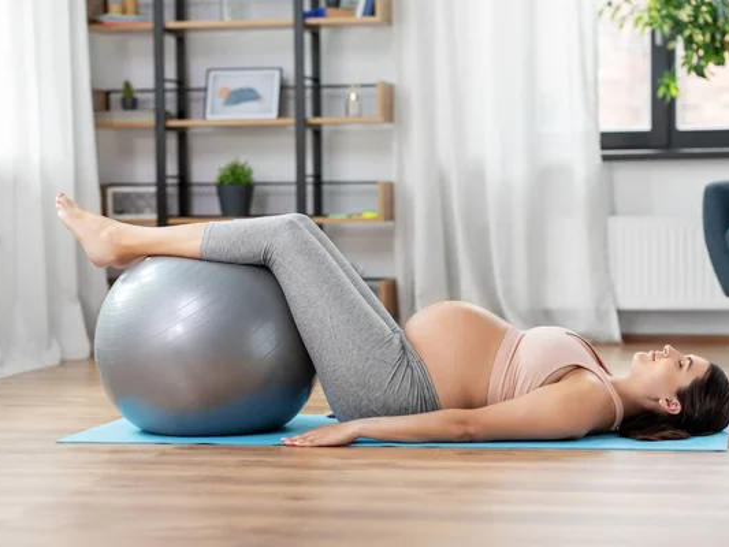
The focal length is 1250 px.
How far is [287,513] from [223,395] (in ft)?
2.35

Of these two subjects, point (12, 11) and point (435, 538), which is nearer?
point (435, 538)

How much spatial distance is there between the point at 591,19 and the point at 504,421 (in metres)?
3.25

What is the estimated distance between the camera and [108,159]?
5944 millimetres

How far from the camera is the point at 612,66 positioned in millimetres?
5827

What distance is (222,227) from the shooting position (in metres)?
2.85

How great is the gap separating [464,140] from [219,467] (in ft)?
10.8

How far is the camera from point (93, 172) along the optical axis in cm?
529

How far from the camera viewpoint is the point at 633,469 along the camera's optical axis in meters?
2.53

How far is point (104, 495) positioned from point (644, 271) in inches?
144

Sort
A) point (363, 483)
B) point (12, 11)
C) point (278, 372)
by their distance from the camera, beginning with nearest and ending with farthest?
point (363, 483) → point (278, 372) → point (12, 11)

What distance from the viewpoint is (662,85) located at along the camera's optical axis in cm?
541

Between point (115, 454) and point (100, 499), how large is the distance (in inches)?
19.5

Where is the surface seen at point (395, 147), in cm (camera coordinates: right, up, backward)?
(14, 58, -570)

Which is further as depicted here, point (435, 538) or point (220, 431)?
point (220, 431)

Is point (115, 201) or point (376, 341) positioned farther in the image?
point (115, 201)

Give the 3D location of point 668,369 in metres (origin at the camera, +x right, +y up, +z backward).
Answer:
(0.66, -0.21, -2.70)

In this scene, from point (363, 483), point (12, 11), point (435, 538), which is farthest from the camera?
point (12, 11)

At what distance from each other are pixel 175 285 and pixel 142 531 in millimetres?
893

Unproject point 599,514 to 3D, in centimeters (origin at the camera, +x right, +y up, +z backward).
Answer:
(40, -41, -210)

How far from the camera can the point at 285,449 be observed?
9.11 ft

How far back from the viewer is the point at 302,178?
5.49m

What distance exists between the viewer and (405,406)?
9.06 ft
